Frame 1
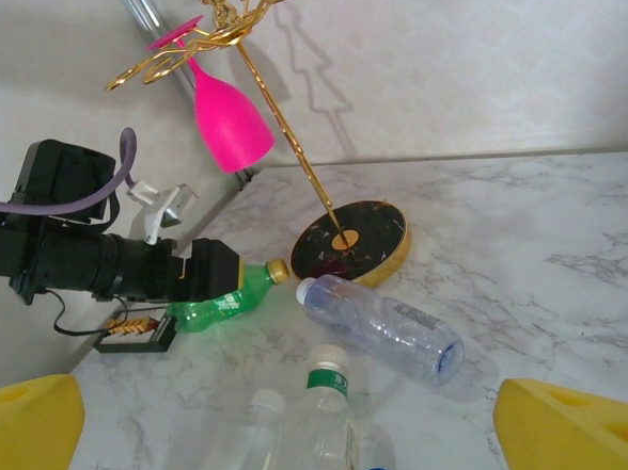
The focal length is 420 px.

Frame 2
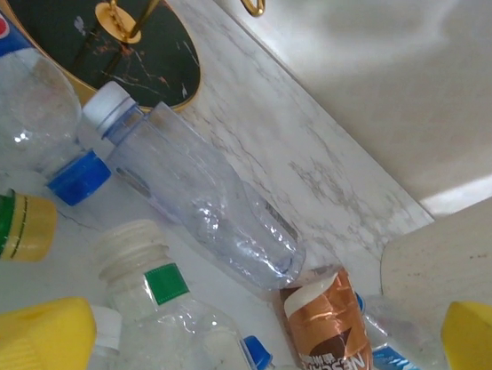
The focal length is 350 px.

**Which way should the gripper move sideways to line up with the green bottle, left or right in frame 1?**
left

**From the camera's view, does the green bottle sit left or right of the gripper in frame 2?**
left

